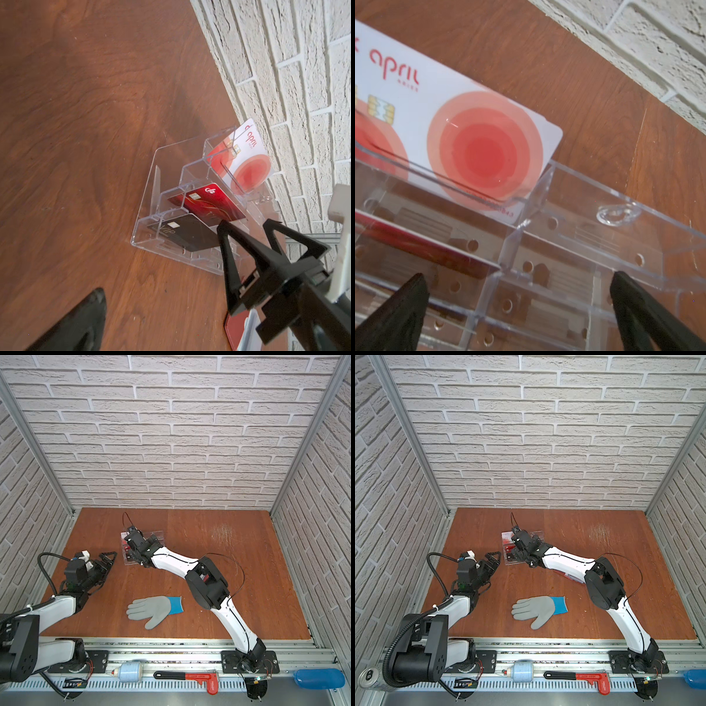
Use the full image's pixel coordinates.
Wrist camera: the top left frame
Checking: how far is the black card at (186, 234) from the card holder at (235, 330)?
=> 22.7 cm
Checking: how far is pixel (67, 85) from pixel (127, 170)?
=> 7.9 cm
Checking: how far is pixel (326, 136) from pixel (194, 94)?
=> 38.8 cm
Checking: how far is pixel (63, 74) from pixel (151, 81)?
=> 10.5 cm
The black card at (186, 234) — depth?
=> 21.3 cm
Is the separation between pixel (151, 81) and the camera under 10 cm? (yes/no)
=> No
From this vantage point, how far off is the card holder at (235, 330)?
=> 31.2 cm
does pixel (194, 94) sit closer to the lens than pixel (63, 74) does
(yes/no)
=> No
